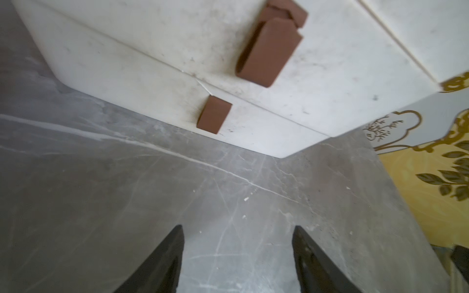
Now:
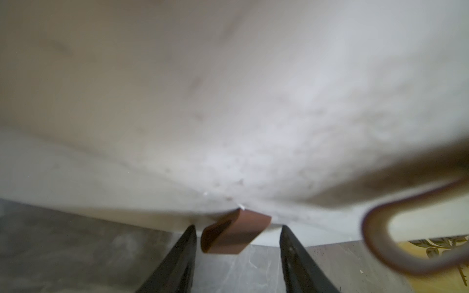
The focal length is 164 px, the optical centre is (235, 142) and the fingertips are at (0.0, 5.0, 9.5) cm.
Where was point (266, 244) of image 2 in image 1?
[252, 149]
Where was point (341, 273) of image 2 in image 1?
[324, 187]
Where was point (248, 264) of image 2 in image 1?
[238, 156]
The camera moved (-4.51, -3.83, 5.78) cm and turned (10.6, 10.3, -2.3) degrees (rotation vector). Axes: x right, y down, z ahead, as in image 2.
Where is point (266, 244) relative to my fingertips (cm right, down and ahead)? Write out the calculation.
Same point in image 1: (252, 149)
Lens distortion: small, but non-square pixels can throw off triangulation
Depth ~ 14.3 cm
Right of the camera ~ 2.6 cm
Down from the camera ~ 8.3 cm
From the fingertips = (right, down, depth) - fingertips = (2.6, 8.3, 14.3) - (0.0, 5.0, 9.5) = (2.6, 3.3, 4.8) cm
Would the fingertips close on that exact spot? no
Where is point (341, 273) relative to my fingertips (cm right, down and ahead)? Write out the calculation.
Same point in image 1: (324, 187)
Lens distortion: small
With the camera's turn undone = (324, 187) rotated by (-10.6, -10.3, 2.3) degrees = (291, 220)
Disparity in y = 220 - 273 = -53 px
Pixels from centre = 220 - 142 = 78 px
Depth = (focal length * move down - pixels from centre * move ahead) / disparity = (164 * (-3.83) - 78 * 5.78) / (-53) = (-628.12 - 450.84) / (-53) = -1078.96 / (-53) = 20.4 cm
Right of the camera ~ 13.2 cm
Down from the camera ~ 15.4 cm
From the fingertips = (right, down, depth) - fingertips = (13.2, 15.4, 20.4) - (0.0, 5.0, 9.5) = (13.2, 10.4, 10.9) cm
Would the fingertips close on that exact spot? no
